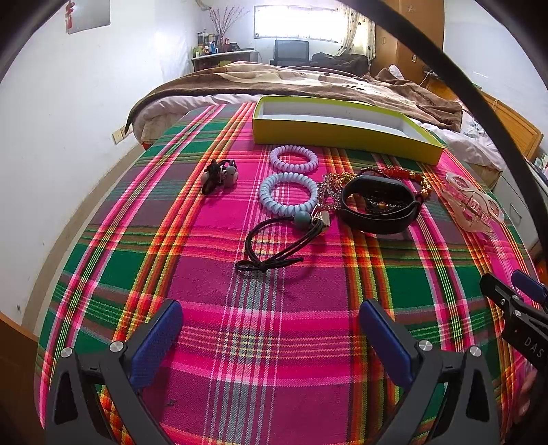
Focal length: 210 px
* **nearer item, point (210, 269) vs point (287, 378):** point (287, 378)
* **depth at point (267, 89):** 25.2 inches
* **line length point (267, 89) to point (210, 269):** 30.4 inches
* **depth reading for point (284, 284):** 4.9 inches
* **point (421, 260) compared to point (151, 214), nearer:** point (421, 260)
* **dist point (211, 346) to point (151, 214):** 5.1 inches
